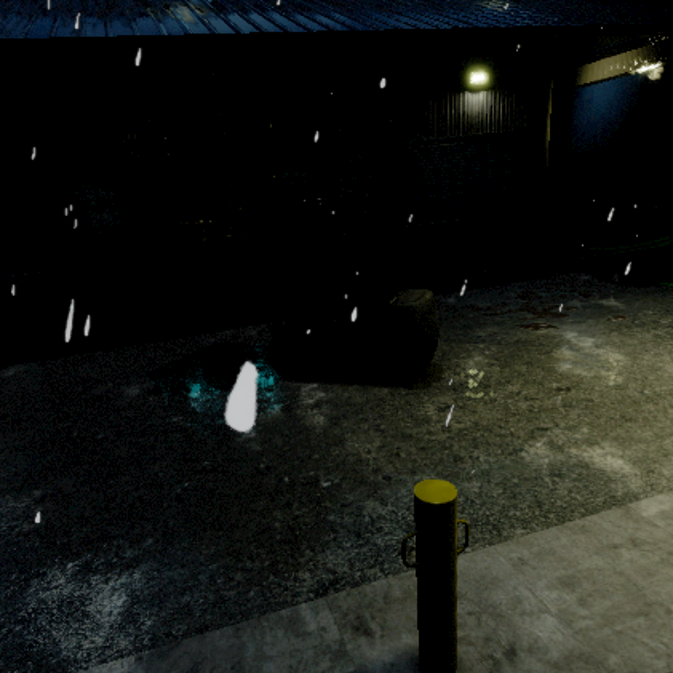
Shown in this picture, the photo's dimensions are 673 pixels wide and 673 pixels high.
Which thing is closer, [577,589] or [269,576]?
[577,589]

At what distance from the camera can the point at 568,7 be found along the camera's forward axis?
15.0 meters

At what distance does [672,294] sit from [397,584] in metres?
10.2

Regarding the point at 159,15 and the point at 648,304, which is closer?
the point at 648,304

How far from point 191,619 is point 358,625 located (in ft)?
4.05

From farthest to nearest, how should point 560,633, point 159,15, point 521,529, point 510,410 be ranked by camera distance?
point 159,15, point 510,410, point 521,529, point 560,633

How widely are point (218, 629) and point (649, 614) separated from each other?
9.16 ft

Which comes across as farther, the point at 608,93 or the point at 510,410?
the point at 608,93

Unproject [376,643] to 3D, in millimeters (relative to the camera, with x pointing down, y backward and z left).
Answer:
(1905, -3033, -243)

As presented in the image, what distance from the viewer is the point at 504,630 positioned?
121 inches

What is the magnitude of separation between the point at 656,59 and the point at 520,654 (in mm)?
18830

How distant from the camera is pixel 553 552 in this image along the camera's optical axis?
371 cm

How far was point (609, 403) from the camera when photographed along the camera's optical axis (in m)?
6.33

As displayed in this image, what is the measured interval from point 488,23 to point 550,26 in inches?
52.8

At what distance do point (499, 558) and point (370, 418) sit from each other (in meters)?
2.91

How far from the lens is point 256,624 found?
10.6 ft

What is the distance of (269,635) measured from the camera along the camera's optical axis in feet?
10.3

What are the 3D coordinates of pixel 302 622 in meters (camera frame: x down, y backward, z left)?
(1.89, -3.22, 0.22)

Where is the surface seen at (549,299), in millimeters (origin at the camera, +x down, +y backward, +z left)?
(-737, -11431, -4595)

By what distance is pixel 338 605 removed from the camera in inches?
132

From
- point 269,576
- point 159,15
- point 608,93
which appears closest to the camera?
point 269,576

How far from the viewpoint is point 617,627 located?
305cm

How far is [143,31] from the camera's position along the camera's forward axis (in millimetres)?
9954
